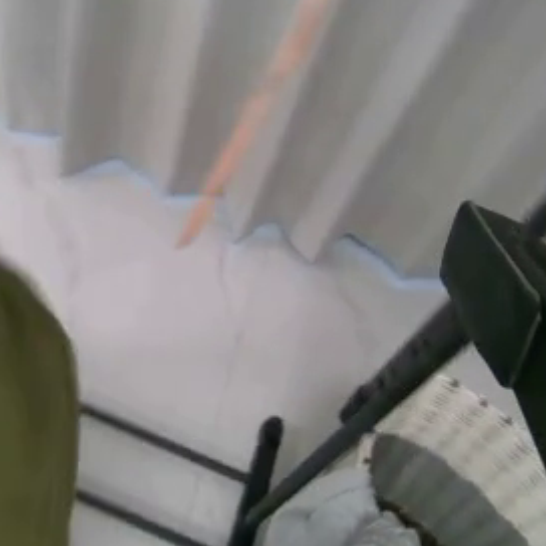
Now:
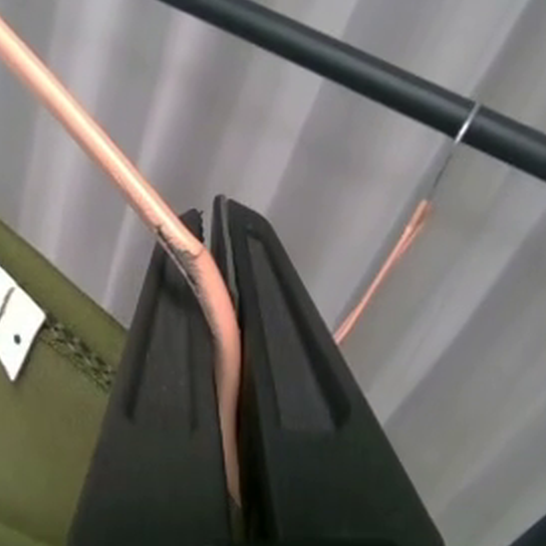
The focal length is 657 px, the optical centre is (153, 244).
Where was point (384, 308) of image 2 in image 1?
[365, 27]
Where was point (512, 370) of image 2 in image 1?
[507, 74]
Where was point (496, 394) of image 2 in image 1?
[490, 104]
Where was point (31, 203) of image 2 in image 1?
out of view
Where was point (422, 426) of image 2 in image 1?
[413, 153]
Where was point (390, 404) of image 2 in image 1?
[378, 135]
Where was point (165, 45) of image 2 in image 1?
out of view
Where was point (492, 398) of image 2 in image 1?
[486, 109]
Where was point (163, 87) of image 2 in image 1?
out of view
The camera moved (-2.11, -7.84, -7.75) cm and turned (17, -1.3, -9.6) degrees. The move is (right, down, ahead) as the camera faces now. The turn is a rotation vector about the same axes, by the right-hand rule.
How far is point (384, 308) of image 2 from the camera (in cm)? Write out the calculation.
Match in image 1: (365, 27)
Lens distortion: small
With the camera's turn undone = (365, 27) rotated by (-17, 1.3, 9.6) degrees = (388, 265)
Parallax in y = 265 - 308 = -43 px
Pixels from centre = 265 - 244 = 21 px
Depth = (focal length × move down - pixels from centre × move ahead) / parallax = (657 × (-7.84) - 21 × (-7.75)) / (-43) = (-5150.88 - (-162.75)) / (-43) = -4988.13 / (-43) = 116.0 cm
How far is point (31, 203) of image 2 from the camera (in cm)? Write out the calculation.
Match in image 1: out of view, so can't triangulate
Depth by eye ≈ 144.5 cm
